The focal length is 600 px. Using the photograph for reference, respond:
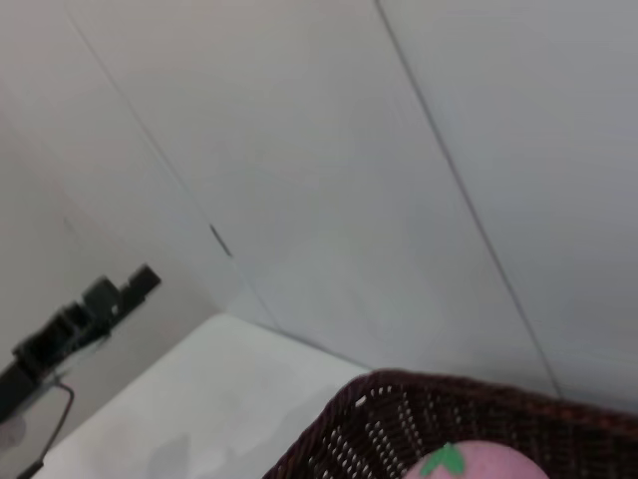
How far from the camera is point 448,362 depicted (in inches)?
18.22

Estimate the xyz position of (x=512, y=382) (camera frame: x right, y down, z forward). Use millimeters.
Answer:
(127, 96, 413)

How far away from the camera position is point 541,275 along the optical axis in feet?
1.084

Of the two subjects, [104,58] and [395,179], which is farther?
[104,58]

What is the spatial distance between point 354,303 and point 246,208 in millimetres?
133

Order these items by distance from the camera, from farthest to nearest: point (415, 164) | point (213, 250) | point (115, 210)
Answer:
point (115, 210) → point (213, 250) → point (415, 164)

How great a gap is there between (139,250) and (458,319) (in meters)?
0.598

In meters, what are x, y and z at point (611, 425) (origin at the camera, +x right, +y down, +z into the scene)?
(0.141, 0.091, 0.302)

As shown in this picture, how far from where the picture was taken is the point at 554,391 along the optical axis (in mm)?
385

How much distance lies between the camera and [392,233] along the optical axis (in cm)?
40.9

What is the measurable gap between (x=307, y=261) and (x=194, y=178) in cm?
15.2

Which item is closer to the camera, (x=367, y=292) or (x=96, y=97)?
(x=367, y=292)

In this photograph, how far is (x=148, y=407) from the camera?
785 millimetres

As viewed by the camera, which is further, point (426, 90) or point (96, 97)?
point (96, 97)

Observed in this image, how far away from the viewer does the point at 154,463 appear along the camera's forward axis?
67.8cm

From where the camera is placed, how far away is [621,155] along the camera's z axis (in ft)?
0.828

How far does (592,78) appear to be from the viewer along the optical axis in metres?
0.241

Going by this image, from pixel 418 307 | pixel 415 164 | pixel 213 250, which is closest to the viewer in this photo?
pixel 415 164

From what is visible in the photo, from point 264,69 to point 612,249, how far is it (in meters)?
0.237

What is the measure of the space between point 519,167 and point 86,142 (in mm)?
606

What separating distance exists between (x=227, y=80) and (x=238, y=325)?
1.561ft

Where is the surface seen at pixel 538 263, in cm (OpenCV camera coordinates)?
(11.4, 1.2, 32.6)

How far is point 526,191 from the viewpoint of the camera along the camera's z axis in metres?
0.301
